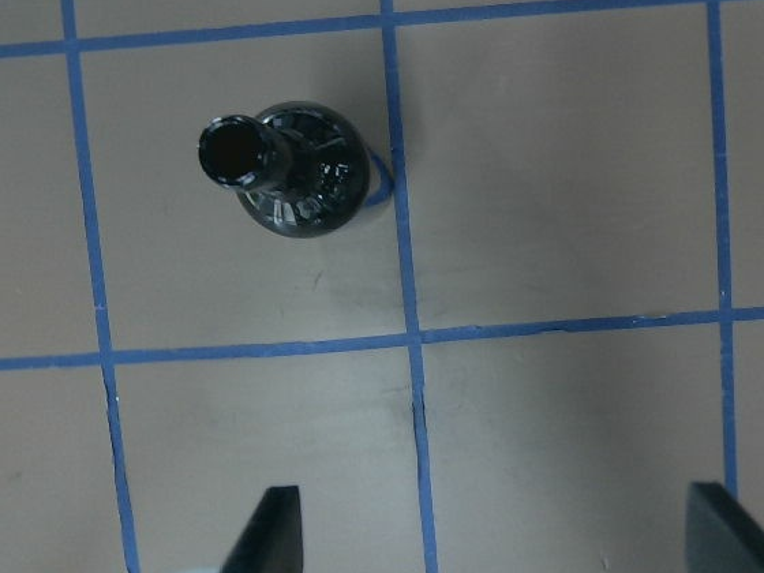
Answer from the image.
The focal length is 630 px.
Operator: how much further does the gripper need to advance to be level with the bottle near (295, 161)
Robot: 0.117 m
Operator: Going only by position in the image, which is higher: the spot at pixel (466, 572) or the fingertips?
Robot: the fingertips
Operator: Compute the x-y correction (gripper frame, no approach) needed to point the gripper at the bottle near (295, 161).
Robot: left 0.074 m, then up 0.093 m
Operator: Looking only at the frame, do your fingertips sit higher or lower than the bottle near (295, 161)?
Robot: lower
